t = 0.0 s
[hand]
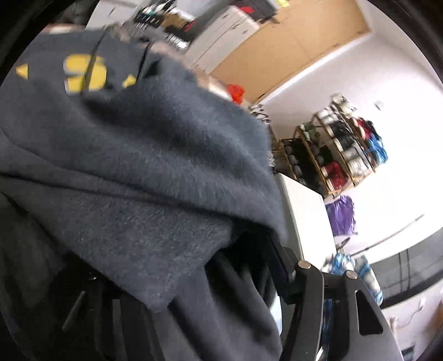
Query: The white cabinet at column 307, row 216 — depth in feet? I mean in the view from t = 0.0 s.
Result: The white cabinet at column 307, row 216 appears at a camera distance of 1.2 feet.
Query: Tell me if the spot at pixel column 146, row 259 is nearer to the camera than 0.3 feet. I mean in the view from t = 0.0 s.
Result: yes
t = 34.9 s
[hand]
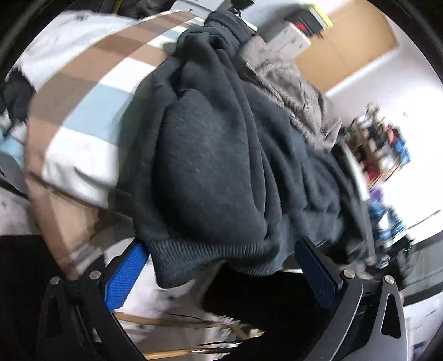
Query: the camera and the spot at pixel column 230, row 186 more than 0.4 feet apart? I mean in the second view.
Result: no
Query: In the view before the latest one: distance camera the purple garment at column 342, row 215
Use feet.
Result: From where the picture was taken, the purple garment at column 342, row 215 is about 2.9 feet away.
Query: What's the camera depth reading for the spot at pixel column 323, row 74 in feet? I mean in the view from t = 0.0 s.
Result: The camera sees the spot at pixel column 323, row 74 at a depth of 4.3 feet.
